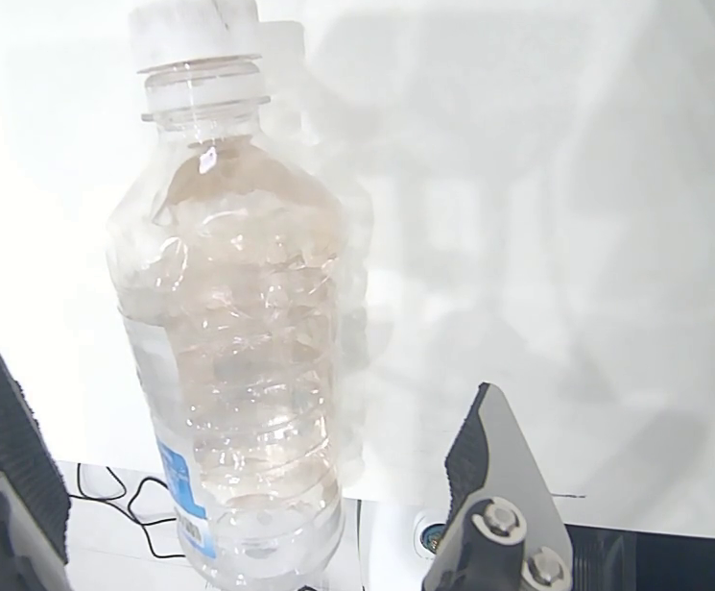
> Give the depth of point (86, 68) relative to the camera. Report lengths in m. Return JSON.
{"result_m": 0.139}
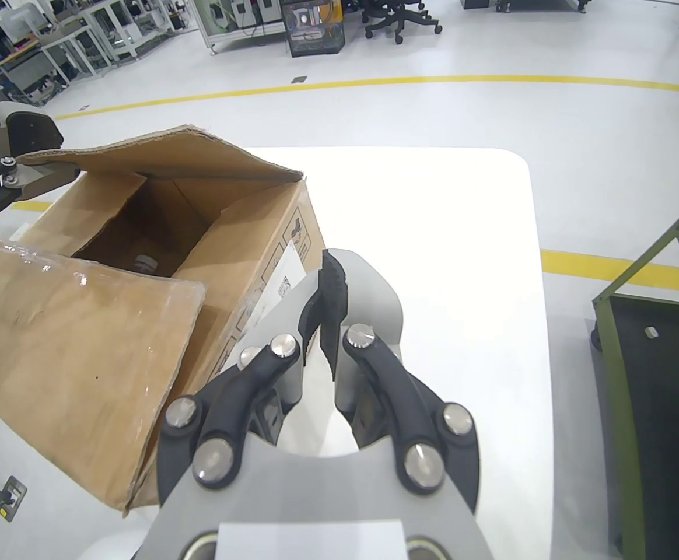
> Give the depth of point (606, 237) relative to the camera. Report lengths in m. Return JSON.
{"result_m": 1.016}
